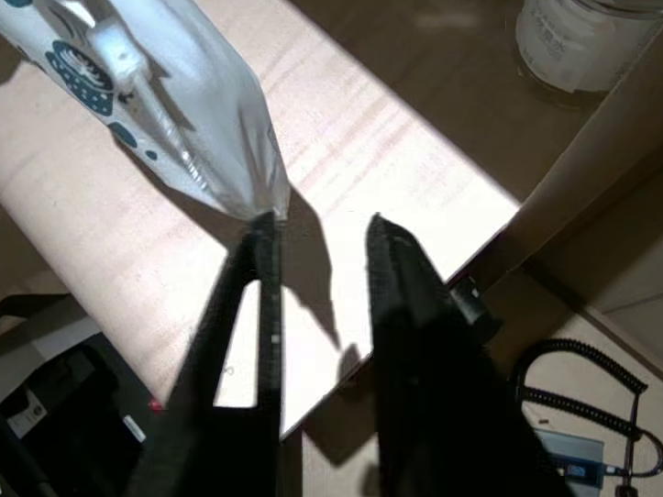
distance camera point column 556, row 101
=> 0.314 metres.
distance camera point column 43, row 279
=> 1.108 metres.
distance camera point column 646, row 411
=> 0.988 metres.
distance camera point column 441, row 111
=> 0.323 metres.
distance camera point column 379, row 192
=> 0.314 metres.
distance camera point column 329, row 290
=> 0.305 metres.
